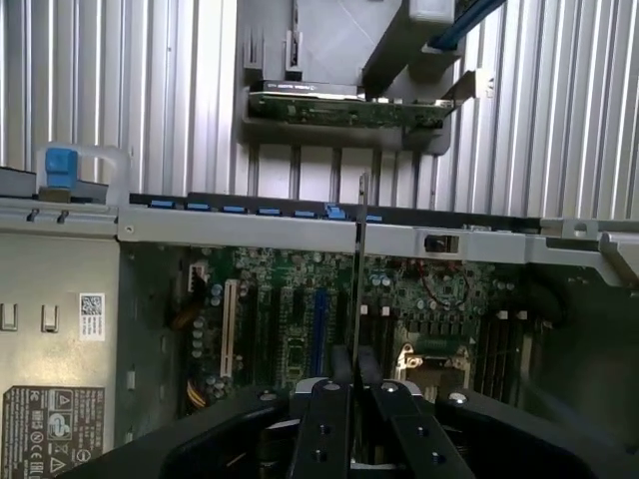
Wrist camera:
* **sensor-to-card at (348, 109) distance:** 312 mm
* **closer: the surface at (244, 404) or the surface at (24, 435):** the surface at (244, 404)
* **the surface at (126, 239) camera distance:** 200 mm
